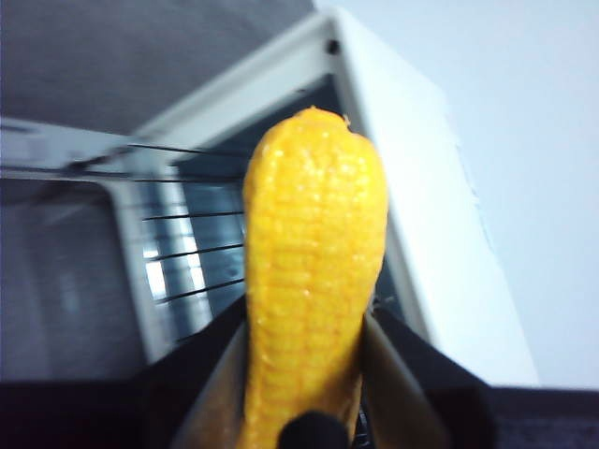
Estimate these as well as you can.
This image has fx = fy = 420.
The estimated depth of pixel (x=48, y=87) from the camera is 286 mm.
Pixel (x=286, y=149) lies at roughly 97 mm from the camera.
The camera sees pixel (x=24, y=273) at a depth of 240 mm.
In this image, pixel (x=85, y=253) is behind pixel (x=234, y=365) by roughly 174 mm.
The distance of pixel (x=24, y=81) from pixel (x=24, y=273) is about 127 mm.
